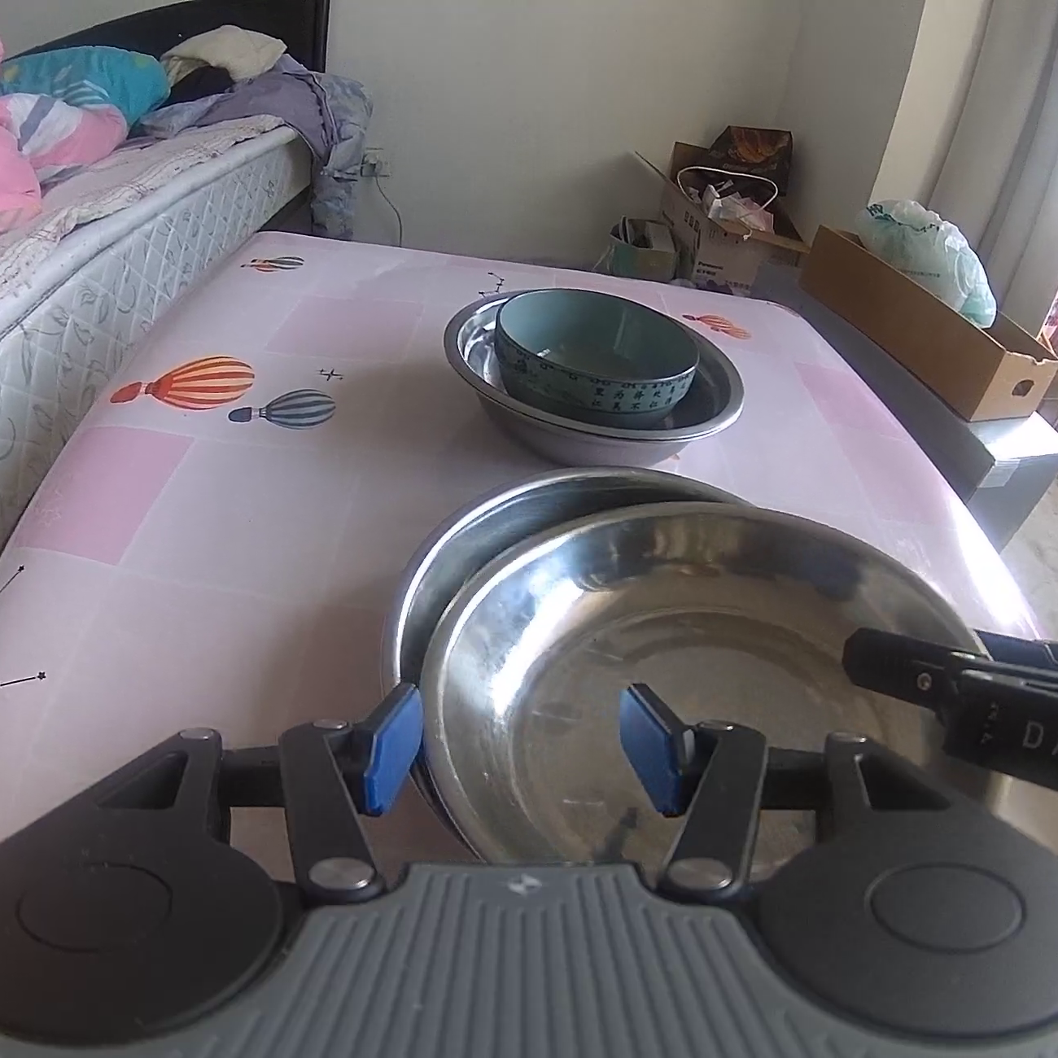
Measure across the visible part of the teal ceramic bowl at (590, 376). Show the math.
True span ~ 10.6 cm
Opposite edges: (494, 331), (691, 383)
Span in the image = sqrt((691 - 494)**2 + (383 - 331)**2) = 204 px
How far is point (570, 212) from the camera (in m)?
1.63
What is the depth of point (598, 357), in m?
0.35
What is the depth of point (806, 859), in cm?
5.8
